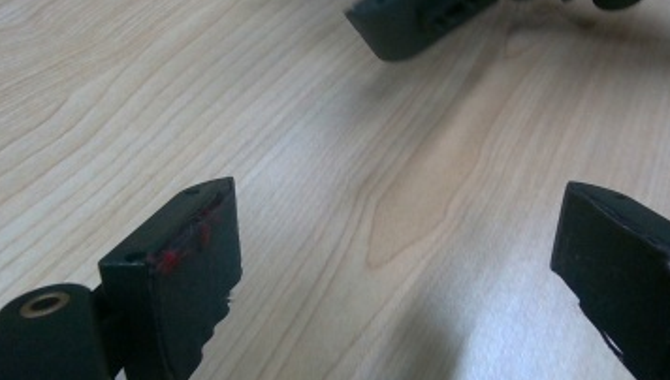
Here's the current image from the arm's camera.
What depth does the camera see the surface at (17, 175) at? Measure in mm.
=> Depth: 143 mm.
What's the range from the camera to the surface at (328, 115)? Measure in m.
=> The camera is 0.165 m from the surface at (328, 115).
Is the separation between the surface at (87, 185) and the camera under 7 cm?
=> no
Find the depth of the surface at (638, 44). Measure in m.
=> Looks like 0.205 m.
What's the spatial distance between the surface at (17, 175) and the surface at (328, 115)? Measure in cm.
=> 10.9 cm or so.
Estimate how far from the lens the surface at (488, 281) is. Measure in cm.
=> I'd say 13.2 cm.
